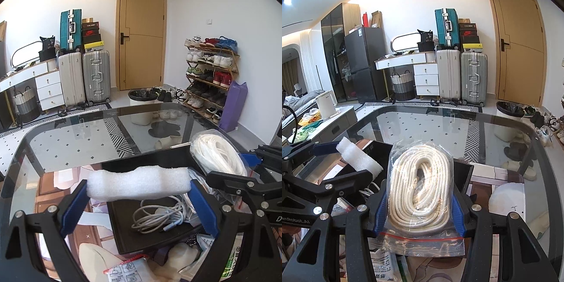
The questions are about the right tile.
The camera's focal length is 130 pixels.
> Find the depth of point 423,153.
It's roughly 11.9 cm from the lens.
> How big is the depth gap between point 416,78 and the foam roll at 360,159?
About 164.2 cm.
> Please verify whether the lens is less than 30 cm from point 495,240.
yep
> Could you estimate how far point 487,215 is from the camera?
Approximately 6.5 cm.
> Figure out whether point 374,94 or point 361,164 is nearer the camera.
Should be point 361,164.
